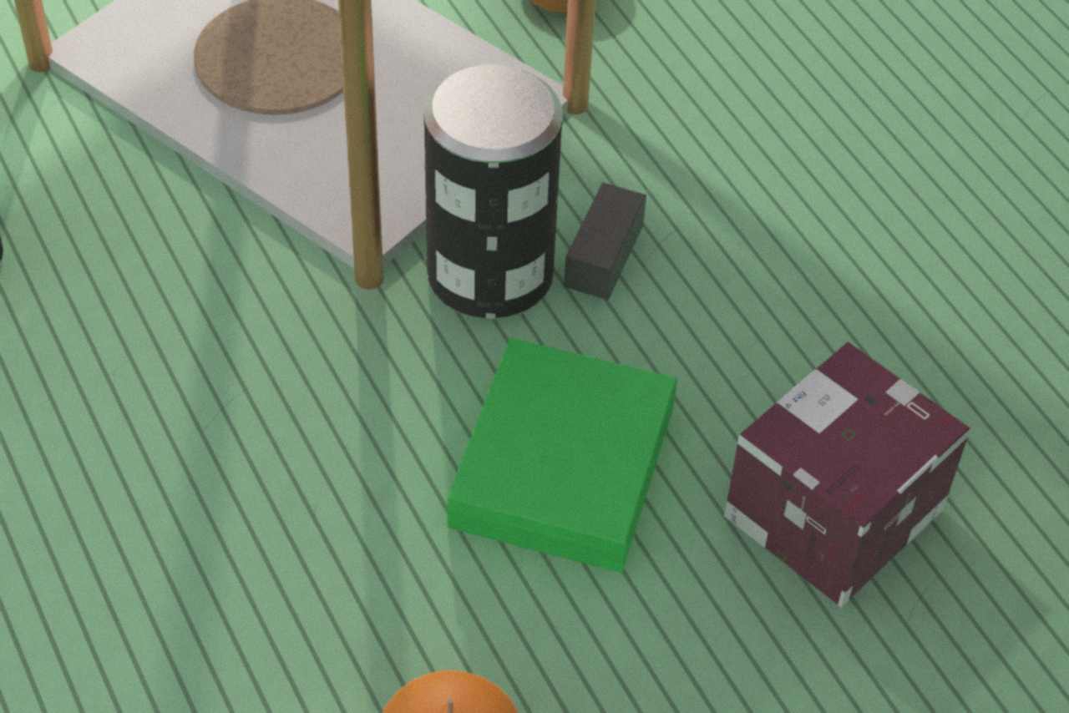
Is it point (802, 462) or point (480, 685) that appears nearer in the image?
point (480, 685)

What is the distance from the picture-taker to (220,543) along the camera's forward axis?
2.994ft

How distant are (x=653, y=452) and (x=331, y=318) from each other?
0.623 feet

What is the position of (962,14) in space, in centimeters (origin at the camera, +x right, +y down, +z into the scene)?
(25.5, -20.4, 116.6)

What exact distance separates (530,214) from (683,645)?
220 millimetres

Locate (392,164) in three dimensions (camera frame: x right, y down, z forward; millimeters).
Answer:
(-77, -104, 1060)

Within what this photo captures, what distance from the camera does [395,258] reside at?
1.029 m

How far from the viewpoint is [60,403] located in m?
0.961

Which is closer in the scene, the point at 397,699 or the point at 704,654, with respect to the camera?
the point at 397,699

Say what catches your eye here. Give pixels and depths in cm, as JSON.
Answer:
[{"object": "block", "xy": [605, 240], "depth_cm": 100.7}, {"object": "box", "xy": [844, 472], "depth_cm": 86.8}]

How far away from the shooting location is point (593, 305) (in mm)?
1012

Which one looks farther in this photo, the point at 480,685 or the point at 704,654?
the point at 704,654

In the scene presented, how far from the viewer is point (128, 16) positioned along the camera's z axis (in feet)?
3.704

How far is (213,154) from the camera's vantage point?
1.060 meters

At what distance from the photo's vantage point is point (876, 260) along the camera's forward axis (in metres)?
1.039

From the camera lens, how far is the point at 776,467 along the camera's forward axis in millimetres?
873

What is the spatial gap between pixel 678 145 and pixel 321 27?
0.713 ft

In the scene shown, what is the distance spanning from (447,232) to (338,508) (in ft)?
0.478
